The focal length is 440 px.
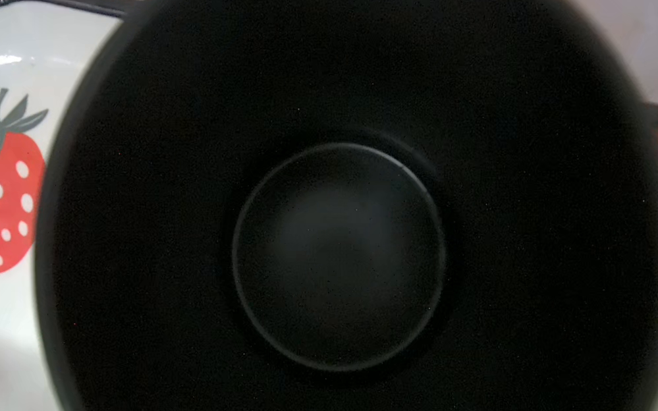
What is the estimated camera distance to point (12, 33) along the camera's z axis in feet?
0.501

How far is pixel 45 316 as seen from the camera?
0.054 m

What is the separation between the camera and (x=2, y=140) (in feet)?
0.517

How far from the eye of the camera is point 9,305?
15.1cm

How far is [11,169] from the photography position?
0.156m

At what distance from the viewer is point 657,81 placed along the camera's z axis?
158mm
